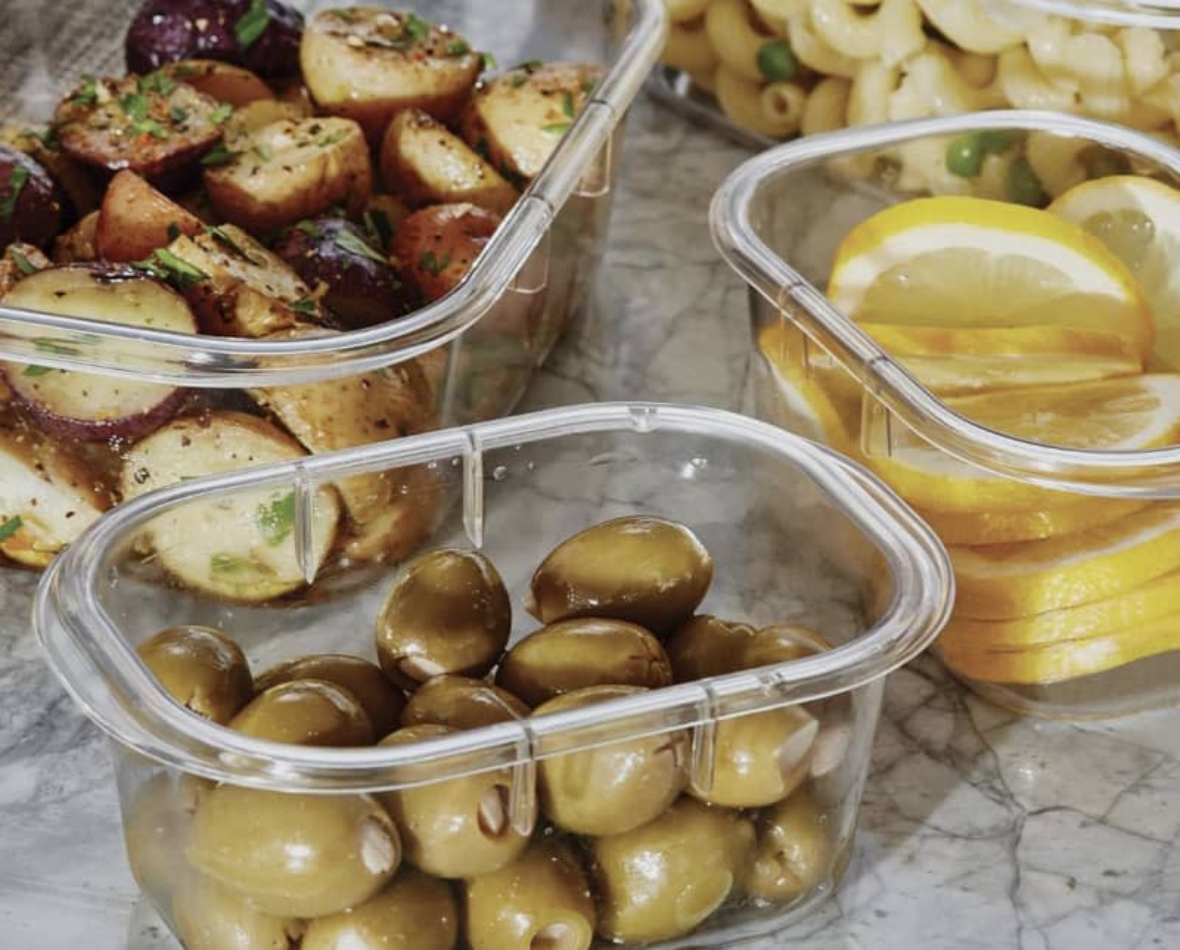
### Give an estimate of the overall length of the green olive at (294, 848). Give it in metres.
Approximately 0.031 metres

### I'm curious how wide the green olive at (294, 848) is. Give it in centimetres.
Approximately 1.8 centimetres

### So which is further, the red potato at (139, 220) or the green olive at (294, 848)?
The red potato

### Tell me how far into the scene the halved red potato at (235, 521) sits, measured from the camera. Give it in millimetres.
Approximately 462 millimetres

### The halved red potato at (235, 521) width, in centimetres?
Approximately 3.6 centimetres

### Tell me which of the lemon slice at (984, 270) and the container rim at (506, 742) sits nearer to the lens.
The container rim

